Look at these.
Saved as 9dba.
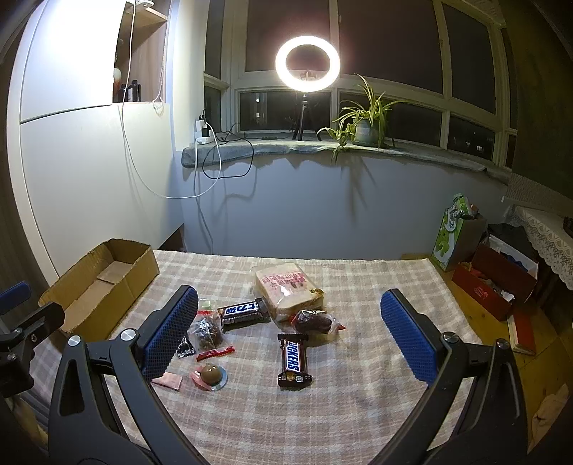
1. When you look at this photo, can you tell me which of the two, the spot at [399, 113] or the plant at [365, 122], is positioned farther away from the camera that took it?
spot at [399, 113]
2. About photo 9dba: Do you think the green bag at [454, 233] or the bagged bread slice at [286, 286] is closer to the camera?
bagged bread slice
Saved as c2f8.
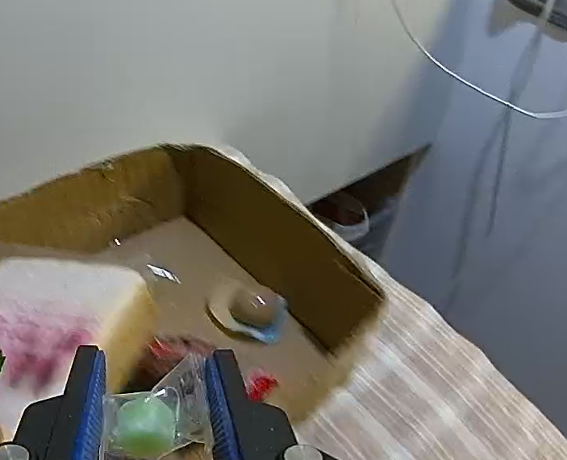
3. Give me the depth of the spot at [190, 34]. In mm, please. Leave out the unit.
340
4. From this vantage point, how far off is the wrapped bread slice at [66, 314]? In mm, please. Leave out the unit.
179
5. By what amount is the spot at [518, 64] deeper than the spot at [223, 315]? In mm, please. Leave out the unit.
298
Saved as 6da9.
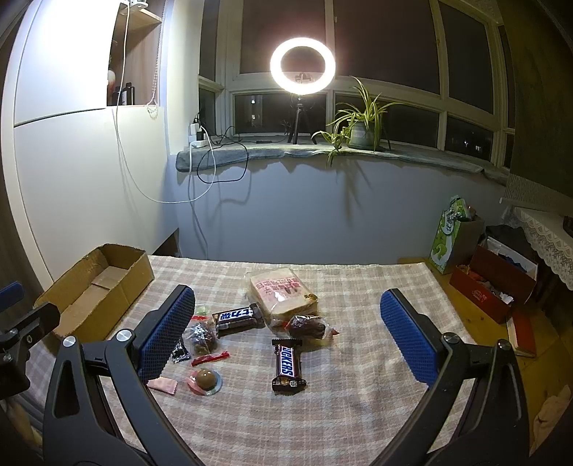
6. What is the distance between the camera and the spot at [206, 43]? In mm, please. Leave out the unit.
994
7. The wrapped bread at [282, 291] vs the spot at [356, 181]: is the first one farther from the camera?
no
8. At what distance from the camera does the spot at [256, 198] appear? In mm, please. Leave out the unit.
834
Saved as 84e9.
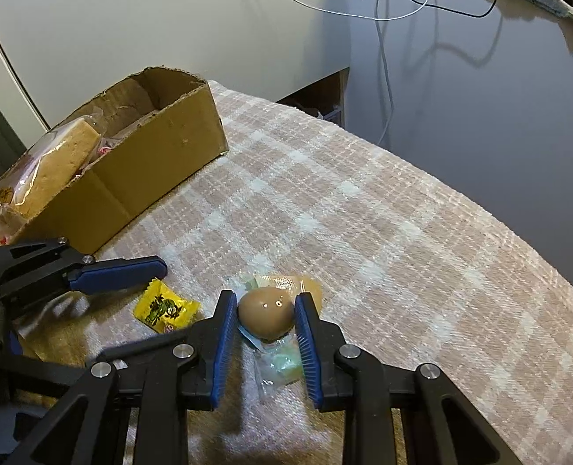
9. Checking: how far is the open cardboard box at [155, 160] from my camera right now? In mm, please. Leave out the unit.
168
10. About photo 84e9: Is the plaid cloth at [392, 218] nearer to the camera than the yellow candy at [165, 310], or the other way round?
yellow candy
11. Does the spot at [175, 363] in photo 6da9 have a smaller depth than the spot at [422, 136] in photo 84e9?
yes
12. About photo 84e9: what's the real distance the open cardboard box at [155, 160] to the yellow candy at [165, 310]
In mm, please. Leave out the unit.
103
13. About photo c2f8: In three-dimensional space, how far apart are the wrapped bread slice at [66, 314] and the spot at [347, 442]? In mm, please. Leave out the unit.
152
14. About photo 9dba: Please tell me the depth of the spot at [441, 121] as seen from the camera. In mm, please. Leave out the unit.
1235
